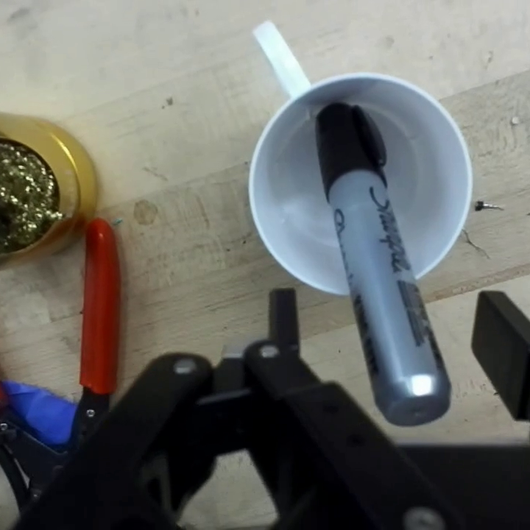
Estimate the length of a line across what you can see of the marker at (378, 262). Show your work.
Physical size ≈ 2.0 cm
Edges: (344, 273), (406, 255)
Size in pixels = sqrt((406 - 344)^2 + (273 - 255)^2) = 65 px
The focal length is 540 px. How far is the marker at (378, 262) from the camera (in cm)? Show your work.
Distance from the camera = focal length * physical size / size in pixels = 540 * 2.0 / 65 = 16.6 cm
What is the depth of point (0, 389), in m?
0.281
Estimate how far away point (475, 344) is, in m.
0.169
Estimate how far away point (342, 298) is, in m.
0.271
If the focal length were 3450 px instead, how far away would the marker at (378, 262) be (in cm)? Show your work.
Distance from the camera = focal length * physical size / size in pixels = 3450 * 2.0 / 65 = 106.2 cm
